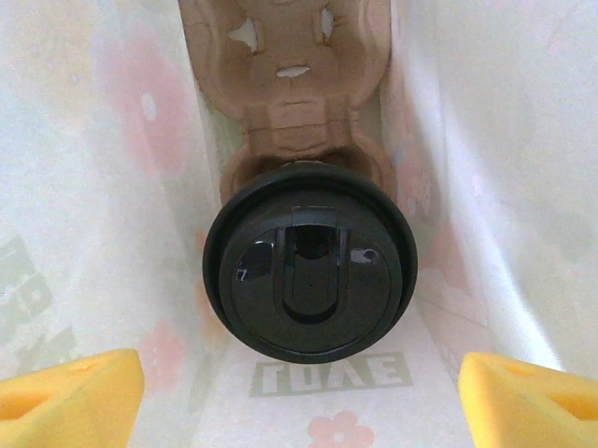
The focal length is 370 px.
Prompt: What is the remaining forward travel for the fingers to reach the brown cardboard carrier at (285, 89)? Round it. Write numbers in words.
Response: Sixteen centimetres.

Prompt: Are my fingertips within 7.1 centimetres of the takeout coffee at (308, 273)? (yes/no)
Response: Yes.

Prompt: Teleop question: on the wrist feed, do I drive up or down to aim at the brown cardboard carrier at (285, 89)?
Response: Up.

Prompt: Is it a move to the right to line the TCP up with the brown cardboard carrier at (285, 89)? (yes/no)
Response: No.

